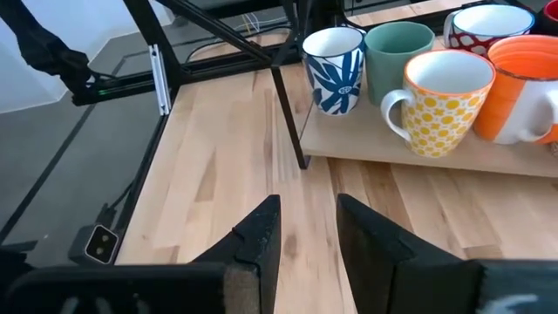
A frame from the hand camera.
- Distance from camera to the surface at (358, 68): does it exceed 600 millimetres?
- No.
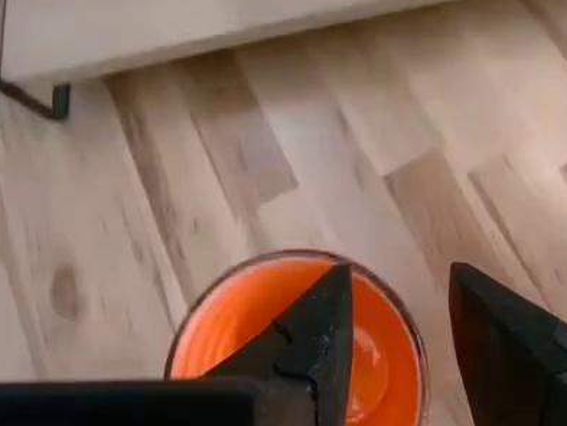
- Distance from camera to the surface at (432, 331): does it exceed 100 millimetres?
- Yes.
